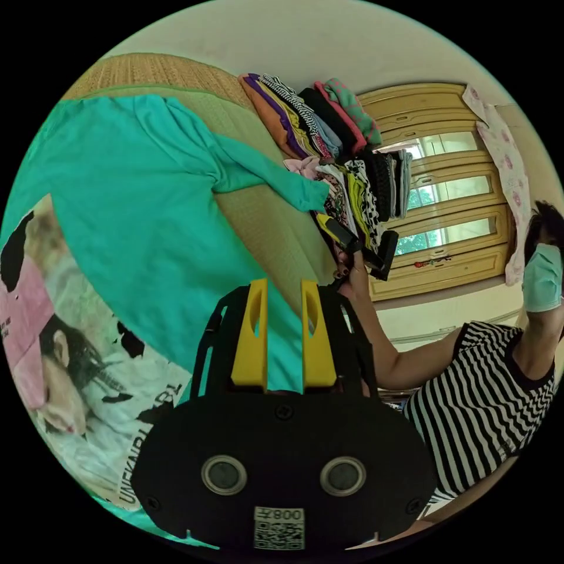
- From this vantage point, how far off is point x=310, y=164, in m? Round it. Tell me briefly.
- The camera sees point x=310, y=164 at a depth of 0.58 metres.
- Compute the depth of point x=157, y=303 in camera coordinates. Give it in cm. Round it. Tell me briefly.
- Relative to the camera, point x=157, y=303 sits at a depth of 14 centimetres.
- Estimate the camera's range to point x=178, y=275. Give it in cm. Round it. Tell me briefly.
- Relative to the camera, point x=178, y=275 sits at a depth of 17 centimetres.
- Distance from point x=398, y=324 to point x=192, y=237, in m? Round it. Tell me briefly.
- The 3D distance between point x=192, y=237 and point x=398, y=324 comes to 2.29 metres.
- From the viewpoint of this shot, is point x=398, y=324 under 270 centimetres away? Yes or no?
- Yes
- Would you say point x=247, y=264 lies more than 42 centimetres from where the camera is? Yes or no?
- No
